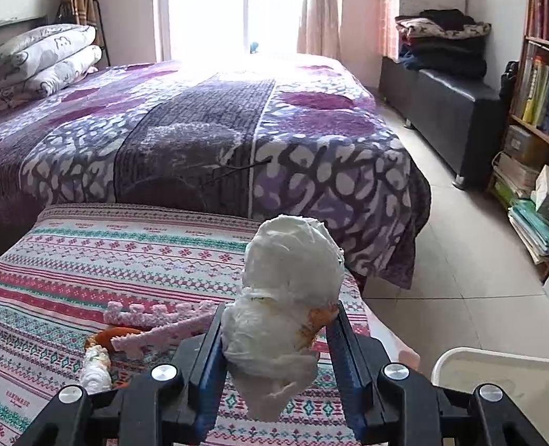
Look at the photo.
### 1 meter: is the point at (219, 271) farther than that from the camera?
Nope.

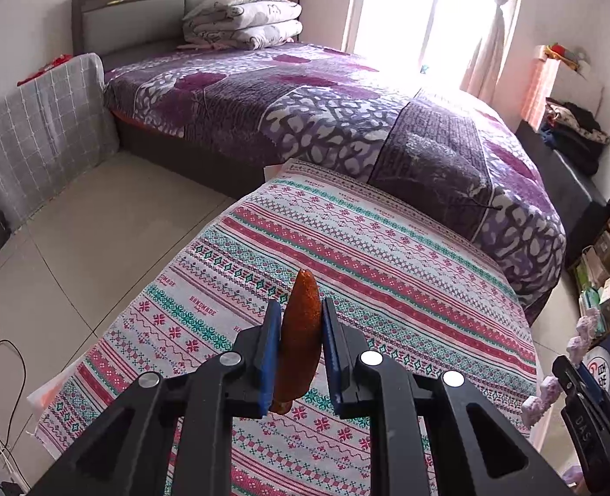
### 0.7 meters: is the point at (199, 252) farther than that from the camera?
Nope.

